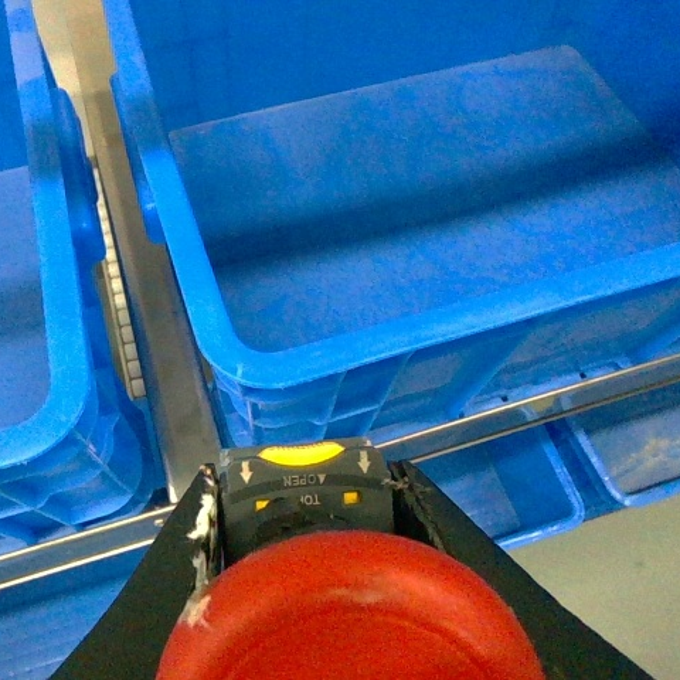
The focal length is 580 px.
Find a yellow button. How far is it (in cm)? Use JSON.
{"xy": [292, 456], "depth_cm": 9.0}
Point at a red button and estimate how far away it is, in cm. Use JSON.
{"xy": [339, 605], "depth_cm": 6.1}
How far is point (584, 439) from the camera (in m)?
0.734
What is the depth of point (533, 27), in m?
0.500
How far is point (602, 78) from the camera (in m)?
0.505
